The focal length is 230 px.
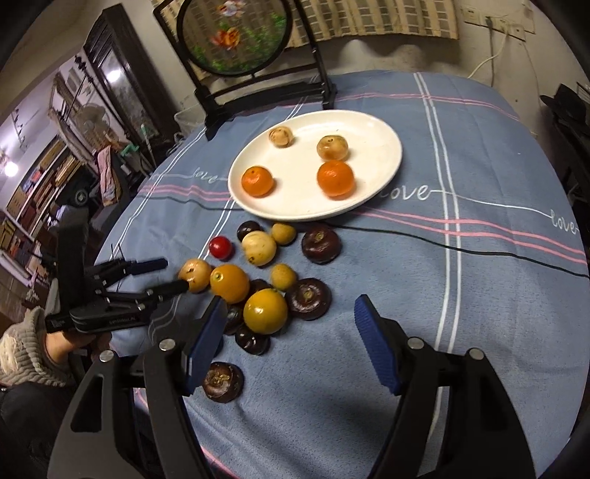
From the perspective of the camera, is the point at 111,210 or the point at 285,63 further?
the point at 111,210

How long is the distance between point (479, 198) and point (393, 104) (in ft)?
0.884

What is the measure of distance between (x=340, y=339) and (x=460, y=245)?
0.152 meters

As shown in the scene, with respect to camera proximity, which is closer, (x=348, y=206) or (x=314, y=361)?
(x=314, y=361)

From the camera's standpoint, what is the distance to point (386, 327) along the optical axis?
86 millimetres

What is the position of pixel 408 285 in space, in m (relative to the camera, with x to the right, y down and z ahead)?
(0.106, 0.041, 0.186)

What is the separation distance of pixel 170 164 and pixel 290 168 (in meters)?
0.397

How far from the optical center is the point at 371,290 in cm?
19.8

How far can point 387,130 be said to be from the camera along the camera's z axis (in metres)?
0.286

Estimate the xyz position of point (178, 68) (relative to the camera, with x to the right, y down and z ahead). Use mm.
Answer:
(-787, -1191, 1079)

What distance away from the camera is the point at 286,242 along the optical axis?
0.855 feet

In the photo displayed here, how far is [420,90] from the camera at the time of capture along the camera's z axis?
355 millimetres

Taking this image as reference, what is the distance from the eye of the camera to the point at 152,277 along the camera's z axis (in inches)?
12.27

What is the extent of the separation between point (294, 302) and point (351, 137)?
280mm

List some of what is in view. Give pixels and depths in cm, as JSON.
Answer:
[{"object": "tan fruit", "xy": [195, 280], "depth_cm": 25.4}, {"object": "plate", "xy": [384, 184], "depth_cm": 22.9}]

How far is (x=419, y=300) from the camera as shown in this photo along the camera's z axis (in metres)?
0.175

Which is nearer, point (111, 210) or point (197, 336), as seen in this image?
point (197, 336)

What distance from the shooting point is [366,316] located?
0.100 m
